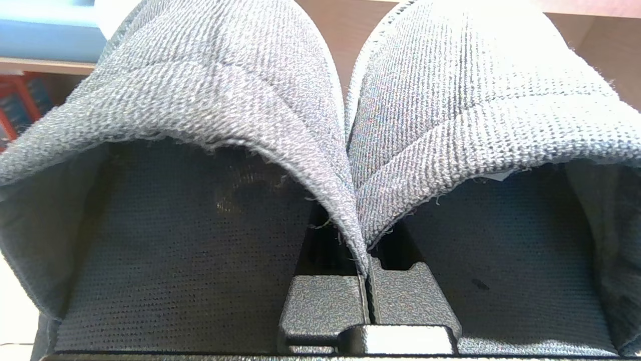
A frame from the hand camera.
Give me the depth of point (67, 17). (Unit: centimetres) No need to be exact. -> Approx. 70cm
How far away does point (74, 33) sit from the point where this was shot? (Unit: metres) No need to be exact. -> Approx. 0.71m
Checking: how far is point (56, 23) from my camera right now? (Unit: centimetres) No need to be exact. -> Approx. 70cm
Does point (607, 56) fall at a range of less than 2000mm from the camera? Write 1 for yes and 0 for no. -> 1
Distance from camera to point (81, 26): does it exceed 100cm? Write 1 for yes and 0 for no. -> 0
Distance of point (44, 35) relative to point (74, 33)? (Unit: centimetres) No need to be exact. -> Approx. 7cm
